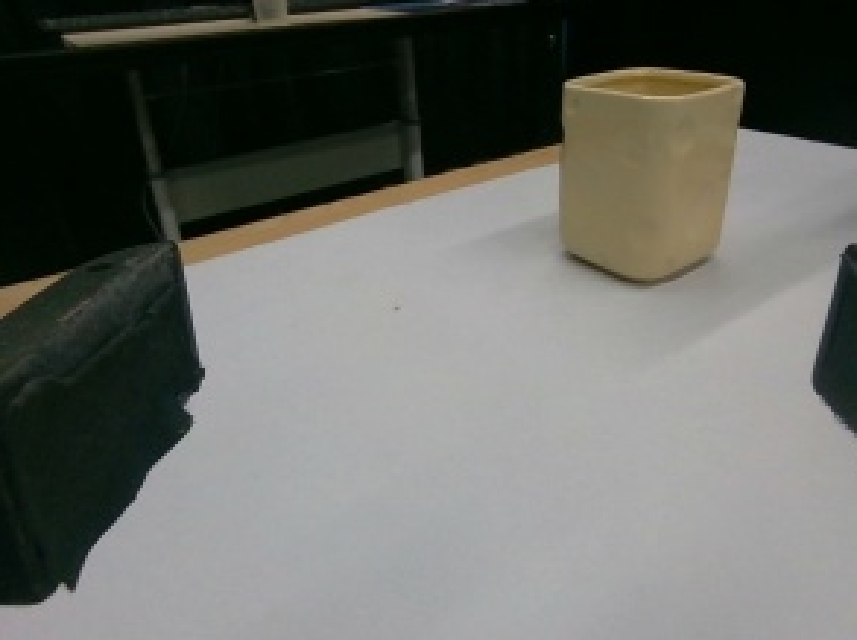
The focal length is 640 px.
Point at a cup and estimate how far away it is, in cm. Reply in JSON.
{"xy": [650, 118], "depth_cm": 33.0}
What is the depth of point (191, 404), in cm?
29.4
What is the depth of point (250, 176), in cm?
179.2
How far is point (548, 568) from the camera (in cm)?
20.8
